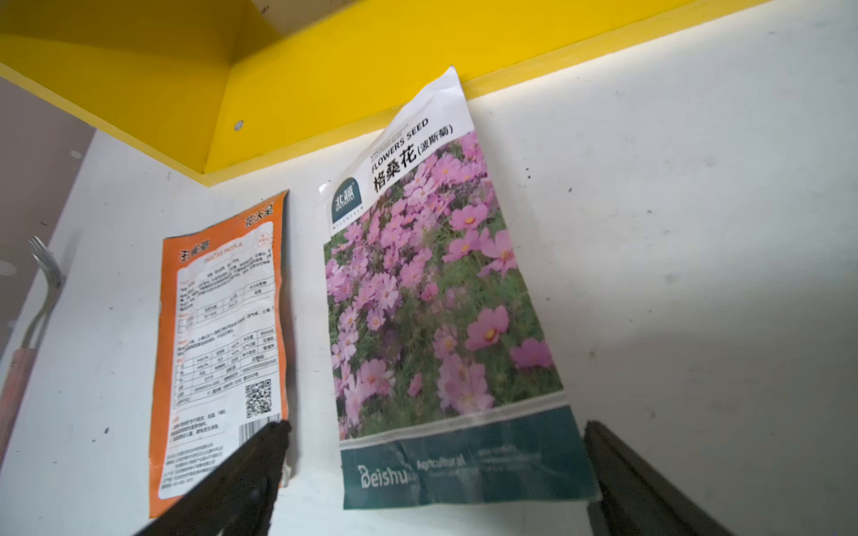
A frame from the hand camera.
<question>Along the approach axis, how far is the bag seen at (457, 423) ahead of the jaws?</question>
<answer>About 0.3 in.</answer>
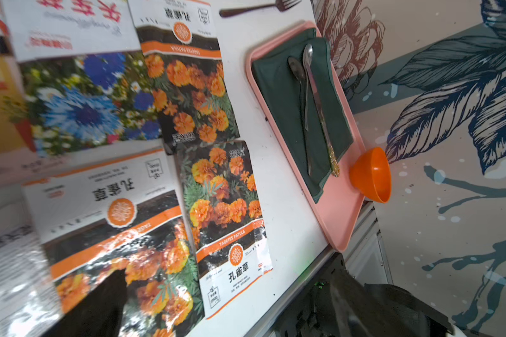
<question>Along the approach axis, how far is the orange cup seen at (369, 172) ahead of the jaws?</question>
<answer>About 12.1 in.</answer>
